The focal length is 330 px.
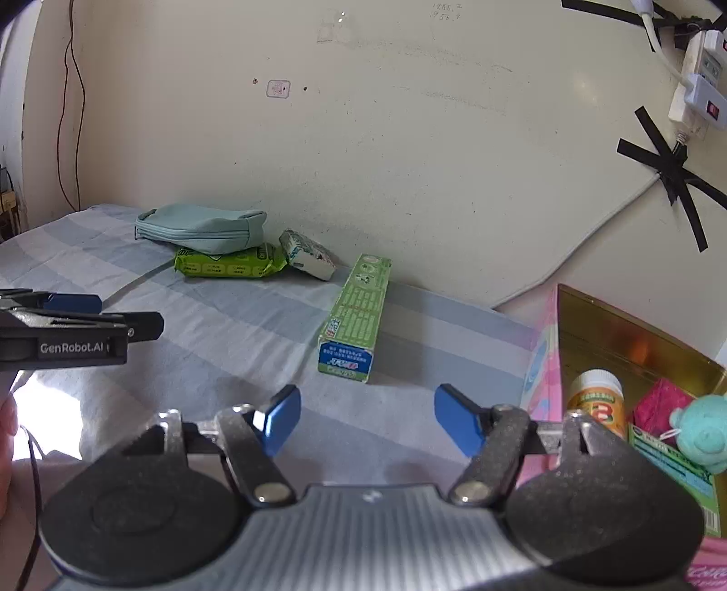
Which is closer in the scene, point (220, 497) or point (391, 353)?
point (220, 497)

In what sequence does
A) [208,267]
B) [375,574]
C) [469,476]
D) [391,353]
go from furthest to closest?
[208,267] > [391,353] > [469,476] > [375,574]

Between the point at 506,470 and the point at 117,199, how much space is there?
0.715 metres

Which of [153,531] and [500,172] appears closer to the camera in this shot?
[153,531]

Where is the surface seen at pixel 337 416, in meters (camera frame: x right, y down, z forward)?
(-0.023, 0.068, 0.214)

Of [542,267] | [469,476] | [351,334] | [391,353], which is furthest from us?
[542,267]

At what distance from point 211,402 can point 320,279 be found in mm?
206

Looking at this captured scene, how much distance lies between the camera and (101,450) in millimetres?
142

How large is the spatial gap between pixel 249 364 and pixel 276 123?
11.84 inches

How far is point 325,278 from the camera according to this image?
37.4 cm

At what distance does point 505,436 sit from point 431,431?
14.8cm

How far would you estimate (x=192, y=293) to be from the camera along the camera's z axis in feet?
0.980

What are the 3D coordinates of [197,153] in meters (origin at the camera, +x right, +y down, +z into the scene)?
(-0.255, -0.229, 0.409)

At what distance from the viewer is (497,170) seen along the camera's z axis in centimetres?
32.9

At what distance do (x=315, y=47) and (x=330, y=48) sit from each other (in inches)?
0.76

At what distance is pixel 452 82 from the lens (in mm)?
295

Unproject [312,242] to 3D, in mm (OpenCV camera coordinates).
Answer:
(-74, -85, 409)

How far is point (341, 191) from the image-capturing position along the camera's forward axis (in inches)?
15.32

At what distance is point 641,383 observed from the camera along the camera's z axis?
12.19 inches

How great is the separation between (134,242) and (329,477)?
1.296ft

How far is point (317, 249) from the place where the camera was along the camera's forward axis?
1.251ft

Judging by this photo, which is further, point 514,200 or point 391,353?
point 514,200

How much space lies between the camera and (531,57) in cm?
25.5
